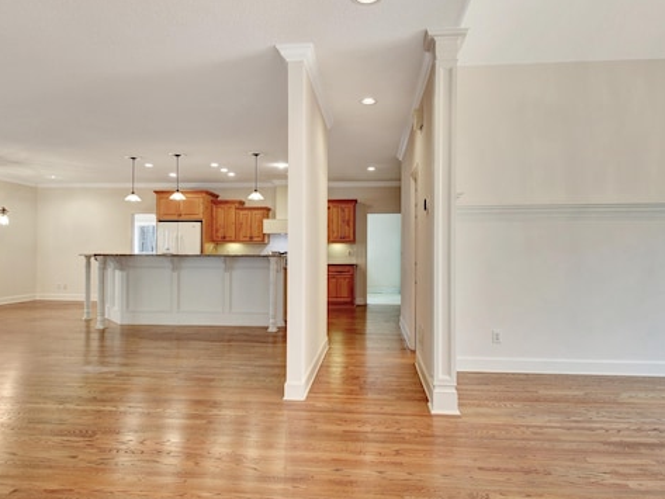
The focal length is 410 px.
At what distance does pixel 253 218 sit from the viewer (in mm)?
8716

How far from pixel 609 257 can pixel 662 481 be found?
2165 mm

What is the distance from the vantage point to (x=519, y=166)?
372 centimetres

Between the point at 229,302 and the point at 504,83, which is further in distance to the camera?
the point at 229,302

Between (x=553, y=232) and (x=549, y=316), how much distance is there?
773mm

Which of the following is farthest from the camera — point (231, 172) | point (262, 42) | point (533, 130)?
point (231, 172)

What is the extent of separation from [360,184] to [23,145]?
5.70m

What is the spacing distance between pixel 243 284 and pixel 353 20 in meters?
4.17

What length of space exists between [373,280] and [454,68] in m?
9.12

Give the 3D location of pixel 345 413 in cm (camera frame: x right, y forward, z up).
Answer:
(9, 283, -114)

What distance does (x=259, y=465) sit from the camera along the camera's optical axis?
7.09 feet

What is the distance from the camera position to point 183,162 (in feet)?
23.1

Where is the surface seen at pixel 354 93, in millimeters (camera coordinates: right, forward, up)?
(214, 3822, 1477)

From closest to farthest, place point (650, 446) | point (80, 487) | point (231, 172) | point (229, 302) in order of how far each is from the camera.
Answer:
1. point (80, 487)
2. point (650, 446)
3. point (229, 302)
4. point (231, 172)

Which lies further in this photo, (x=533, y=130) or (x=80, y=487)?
(x=533, y=130)

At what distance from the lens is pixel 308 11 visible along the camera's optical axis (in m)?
2.53

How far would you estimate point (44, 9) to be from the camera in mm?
2525

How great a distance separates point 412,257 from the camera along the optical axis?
16.5ft

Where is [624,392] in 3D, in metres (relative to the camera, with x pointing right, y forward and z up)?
(2.32, 3.23, -1.14)

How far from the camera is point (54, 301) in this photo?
8.90 meters

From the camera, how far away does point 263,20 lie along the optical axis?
8.66 feet

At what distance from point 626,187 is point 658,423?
2.03 m

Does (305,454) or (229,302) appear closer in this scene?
(305,454)
